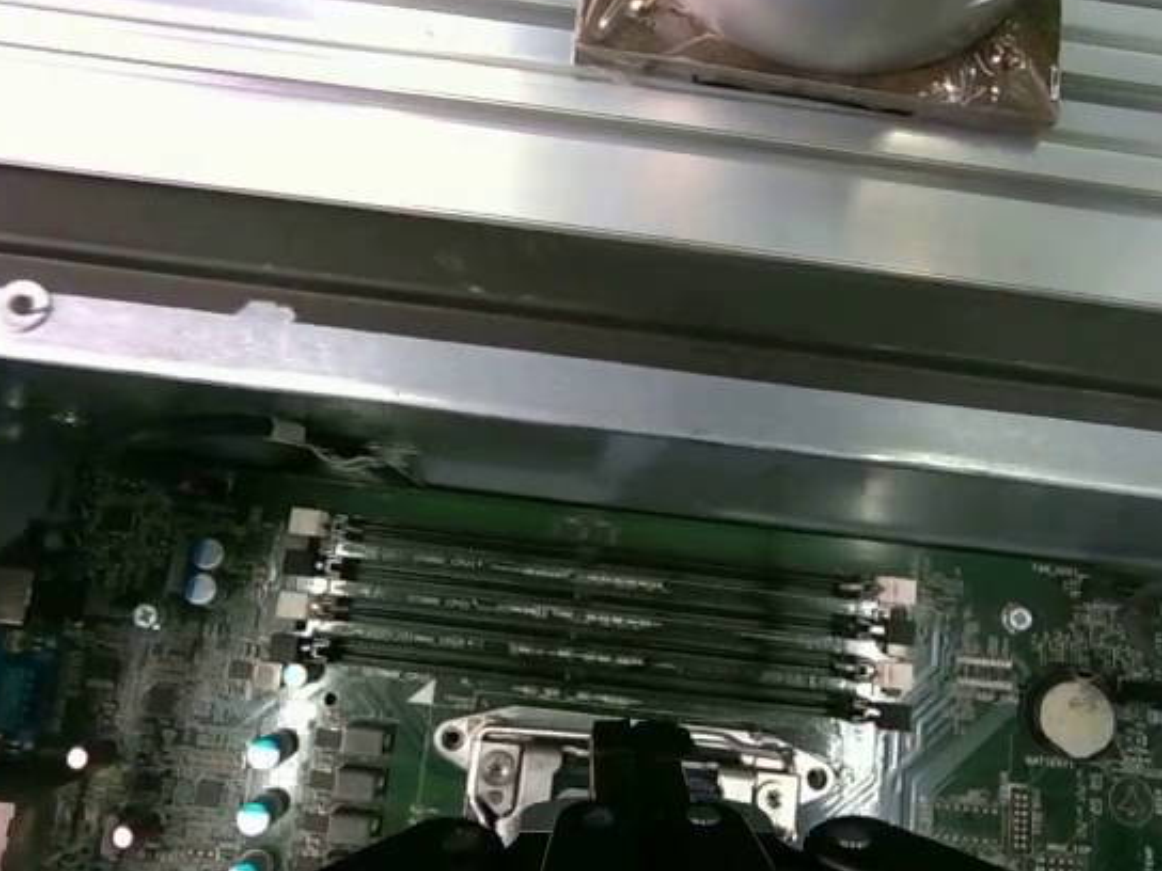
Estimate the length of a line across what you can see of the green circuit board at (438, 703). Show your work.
Physical span ≈ 28.4 cm
Opposite edges: (54, 703), (1141, 703)
Span in pixels = 1141 - 54 = 1087 px
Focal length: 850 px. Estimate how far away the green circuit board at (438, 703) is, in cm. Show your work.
Distance from the camera = focal length · physical span / span in pixels = 850 · 28.4 / 1087 = 22.2 cm
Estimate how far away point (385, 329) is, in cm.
8.1
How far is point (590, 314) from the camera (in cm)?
8.1
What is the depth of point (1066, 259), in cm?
27.2
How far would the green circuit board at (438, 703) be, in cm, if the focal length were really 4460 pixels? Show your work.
Distance from the camera = focal length · physical span / span in pixels = 4460 · 28.4 / 1087 = 116.5 cm
